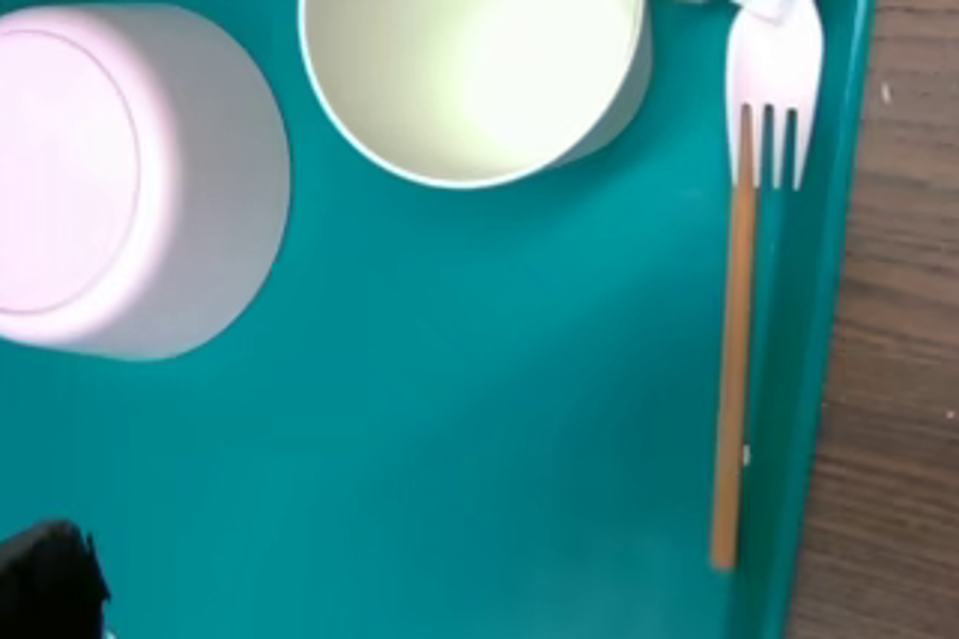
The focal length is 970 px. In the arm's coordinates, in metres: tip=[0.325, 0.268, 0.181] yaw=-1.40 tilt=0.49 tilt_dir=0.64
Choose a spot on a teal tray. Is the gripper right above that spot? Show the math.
Teal tray: pixel (389, 491)
Spot straight below the gripper: (704, 348)
Offset right in the image ≈ -0.095 m
Offset up in the image ≈ -0.047 m
Image right, in the arm's axes = (cos(yaw), sin(yaw)) = (cos(-1.40), sin(-1.40)) = (0.170, -0.985)
Image up, in the arm's axes = (-sin(yaw), cos(yaw)) = (0.985, 0.170)
Move = offset right × image right + offset up × image up = -0.095 × (0.170, -0.985) + (-0.047) × (0.985, 0.170) = (-0.062, 0.086) m
Target = tip + move = (0.325, 0.268) + (-0.062, 0.086) = (0.263, 0.354) m
Length of the move = √((-0.062)² + 0.086²) = 0.106 m
Lined up (within 0.02 m)? 0.106 ≥ 0.02, so no
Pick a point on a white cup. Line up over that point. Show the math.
White cup: pixel (97, 171)
Spot straight below the gripper: (704, 348)
Offset right in the image ≈ -0.162 m
Offset up in the image ≈ 0.048 m
Image right, in the arm's axes = (cos(yaw), sin(yaw)) = (cos(-1.40), sin(-1.40)) = (0.170, -0.985)
Image up, in the arm's axes = (-sin(yaw), cos(yaw)) = (0.985, 0.170)
Move = offset right × image right + offset up × image up = -0.162 × (0.170, -0.985) + 0.048 × (0.985, 0.170) = (0.020, 0.168) m
Target = tip + move = (0.325, 0.268) + (0.020, 0.168) = (0.345, 0.436) m
Length of the move = √(0.020² + 0.168²) = 0.169 m
Already lined up (within 0.02 m)? 0.169 ≥ 0.02, so no
